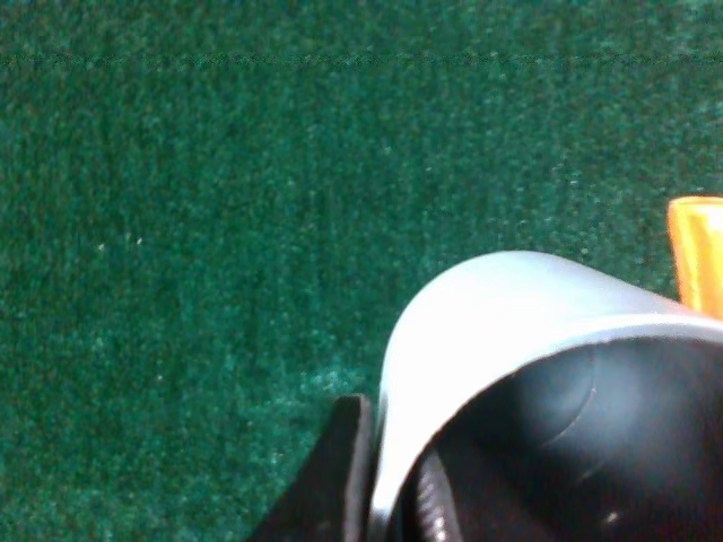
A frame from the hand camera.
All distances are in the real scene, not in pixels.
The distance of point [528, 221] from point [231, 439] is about 12 centimetres.
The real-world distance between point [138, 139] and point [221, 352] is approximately 7 centimetres.
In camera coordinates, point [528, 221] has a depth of 22 centimetres.
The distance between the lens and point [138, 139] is 22 centimetres.
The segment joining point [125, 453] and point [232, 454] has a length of 3 centimetres.
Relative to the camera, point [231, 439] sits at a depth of 23 centimetres.
